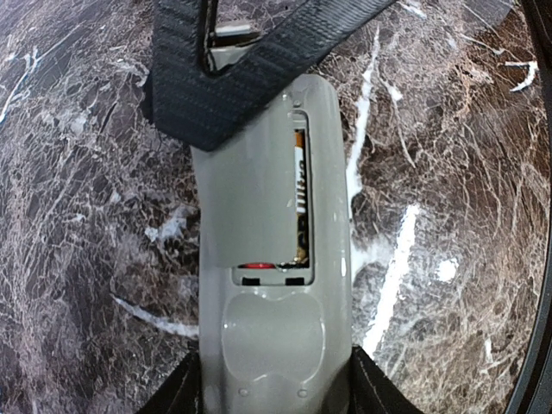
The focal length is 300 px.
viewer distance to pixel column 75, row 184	119mm
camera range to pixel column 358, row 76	126mm
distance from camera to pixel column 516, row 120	117mm
